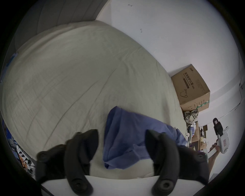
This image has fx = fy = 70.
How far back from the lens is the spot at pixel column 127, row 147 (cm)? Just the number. 16.8
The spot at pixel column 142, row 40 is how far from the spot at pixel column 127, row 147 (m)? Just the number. 1.100
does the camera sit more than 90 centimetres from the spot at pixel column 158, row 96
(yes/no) no
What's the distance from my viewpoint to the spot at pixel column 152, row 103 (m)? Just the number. 0.331
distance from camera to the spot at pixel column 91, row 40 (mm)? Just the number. 264
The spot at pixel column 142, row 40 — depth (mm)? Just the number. 745
